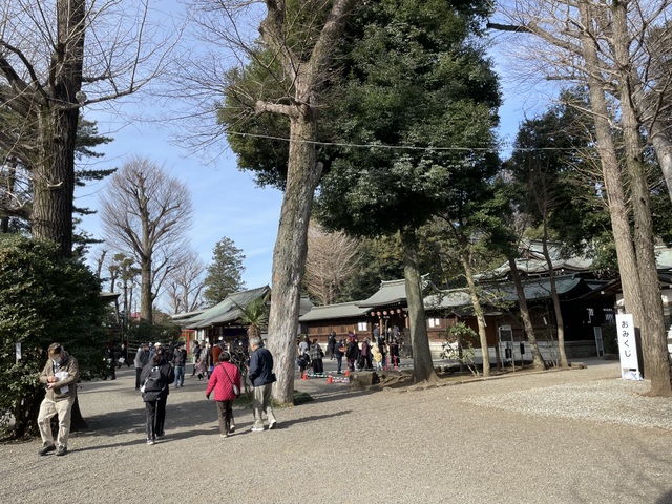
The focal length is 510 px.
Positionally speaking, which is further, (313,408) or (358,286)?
(358,286)

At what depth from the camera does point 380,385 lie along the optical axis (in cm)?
1343

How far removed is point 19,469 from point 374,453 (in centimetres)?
420

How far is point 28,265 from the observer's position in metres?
7.77

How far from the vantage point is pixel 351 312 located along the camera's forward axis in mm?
32312

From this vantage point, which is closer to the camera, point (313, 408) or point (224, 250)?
point (313, 408)

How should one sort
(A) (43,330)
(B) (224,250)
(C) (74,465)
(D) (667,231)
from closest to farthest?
1. (C) (74,465)
2. (A) (43,330)
3. (D) (667,231)
4. (B) (224,250)

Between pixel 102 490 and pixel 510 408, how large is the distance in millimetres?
6578

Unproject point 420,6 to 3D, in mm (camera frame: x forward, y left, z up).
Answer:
(13656, -2245, 6513)

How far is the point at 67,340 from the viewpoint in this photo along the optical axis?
7984mm

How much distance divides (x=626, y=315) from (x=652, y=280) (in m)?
1.79

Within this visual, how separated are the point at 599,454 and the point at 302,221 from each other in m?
7.29

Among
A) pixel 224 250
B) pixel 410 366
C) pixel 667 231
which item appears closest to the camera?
pixel 667 231

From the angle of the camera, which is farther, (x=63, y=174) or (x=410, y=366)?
(x=410, y=366)

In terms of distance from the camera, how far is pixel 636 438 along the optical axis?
20.7ft

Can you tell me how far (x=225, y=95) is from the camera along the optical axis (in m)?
11.5

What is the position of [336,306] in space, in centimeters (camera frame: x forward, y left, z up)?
(3506, -4, -369)

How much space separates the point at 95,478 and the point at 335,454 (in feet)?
8.85

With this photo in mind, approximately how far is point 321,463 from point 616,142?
516 inches

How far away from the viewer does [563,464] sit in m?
5.31

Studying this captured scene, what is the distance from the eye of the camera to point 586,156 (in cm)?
1480

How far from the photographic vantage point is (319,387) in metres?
14.2

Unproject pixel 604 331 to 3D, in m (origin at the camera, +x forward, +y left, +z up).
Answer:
(21.23, -11.08, -3.27)
